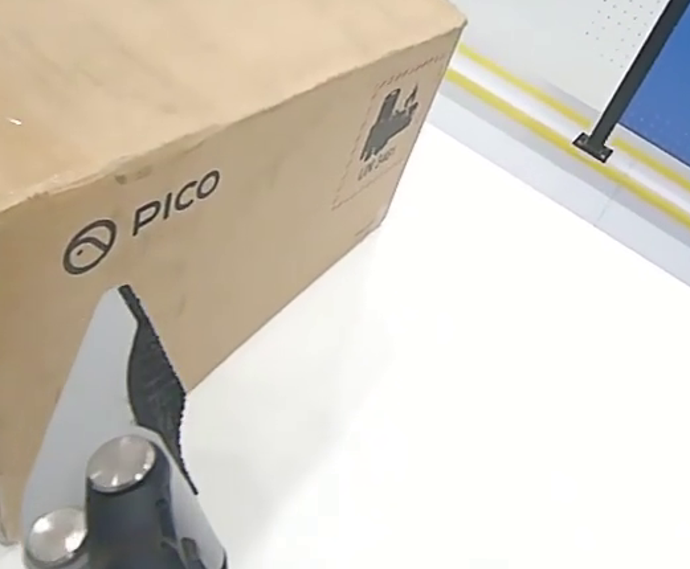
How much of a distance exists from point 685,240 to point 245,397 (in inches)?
73.61

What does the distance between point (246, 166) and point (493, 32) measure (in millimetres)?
2270

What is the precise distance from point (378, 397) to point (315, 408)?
3.6cm

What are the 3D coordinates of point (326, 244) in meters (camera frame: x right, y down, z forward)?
(-0.012, -0.019, 0.395)

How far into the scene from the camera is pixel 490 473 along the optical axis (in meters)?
0.35

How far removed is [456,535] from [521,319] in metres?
0.17

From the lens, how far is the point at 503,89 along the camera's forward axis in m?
2.26

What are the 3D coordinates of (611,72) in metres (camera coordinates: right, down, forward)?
(0.910, -0.717, 2.087)

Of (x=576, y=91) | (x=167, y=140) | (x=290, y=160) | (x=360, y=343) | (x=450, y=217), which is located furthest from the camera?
(x=576, y=91)

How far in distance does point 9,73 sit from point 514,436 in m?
0.30

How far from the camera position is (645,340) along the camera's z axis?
46.4cm

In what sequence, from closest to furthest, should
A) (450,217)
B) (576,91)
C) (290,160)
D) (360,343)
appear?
(290,160) → (360,343) → (450,217) → (576,91)

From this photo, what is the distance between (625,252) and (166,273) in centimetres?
42.0

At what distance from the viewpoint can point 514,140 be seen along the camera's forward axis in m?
2.02

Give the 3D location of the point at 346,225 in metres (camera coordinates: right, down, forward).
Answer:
(0.000, -0.031, 0.405)

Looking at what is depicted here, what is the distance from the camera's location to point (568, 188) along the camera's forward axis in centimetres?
190.0

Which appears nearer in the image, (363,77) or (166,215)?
(166,215)

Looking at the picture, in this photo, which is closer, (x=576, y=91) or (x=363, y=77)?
(x=363, y=77)

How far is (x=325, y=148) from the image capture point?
1.017 feet

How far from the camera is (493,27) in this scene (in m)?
2.27

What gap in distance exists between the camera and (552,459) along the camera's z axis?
1.213ft

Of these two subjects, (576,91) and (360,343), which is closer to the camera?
(360,343)

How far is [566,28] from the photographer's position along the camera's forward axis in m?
2.11
